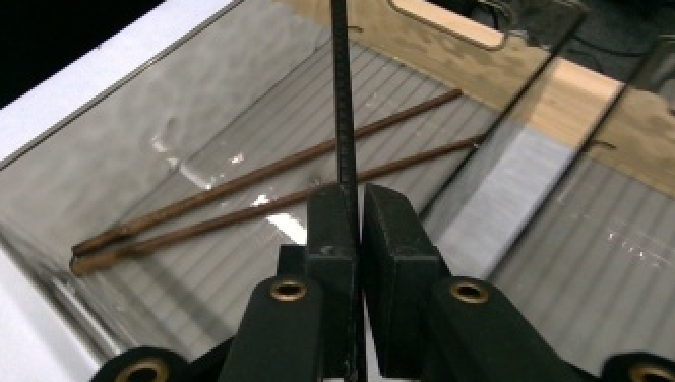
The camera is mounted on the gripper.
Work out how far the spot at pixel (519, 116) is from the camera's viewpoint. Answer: 22.6 cm
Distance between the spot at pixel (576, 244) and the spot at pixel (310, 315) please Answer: 21.4 cm
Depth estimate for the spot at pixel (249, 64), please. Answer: 27.3 cm
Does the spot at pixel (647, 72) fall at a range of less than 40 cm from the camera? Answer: Yes
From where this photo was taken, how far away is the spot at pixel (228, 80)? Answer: 26.7 cm
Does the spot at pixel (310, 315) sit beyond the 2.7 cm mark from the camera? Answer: Yes
